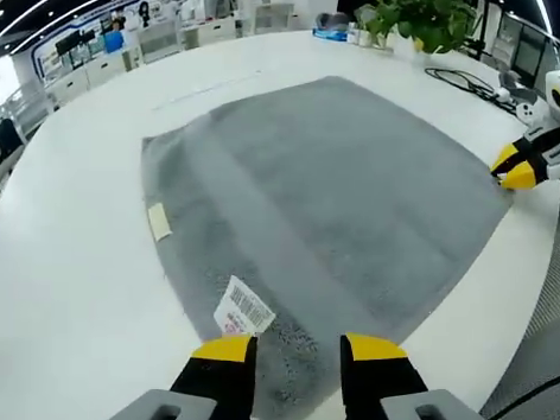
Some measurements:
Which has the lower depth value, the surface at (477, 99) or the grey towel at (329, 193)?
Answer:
The grey towel at (329, 193) is in front.
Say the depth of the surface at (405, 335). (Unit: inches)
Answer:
5.3in or so.
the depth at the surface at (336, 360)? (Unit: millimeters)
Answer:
About 131mm.
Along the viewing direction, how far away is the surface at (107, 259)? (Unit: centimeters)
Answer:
The depth is 18.8cm.
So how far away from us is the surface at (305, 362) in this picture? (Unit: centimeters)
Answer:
Around 13.1cm.
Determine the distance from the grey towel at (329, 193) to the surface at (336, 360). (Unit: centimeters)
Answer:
I get 14.2cm.
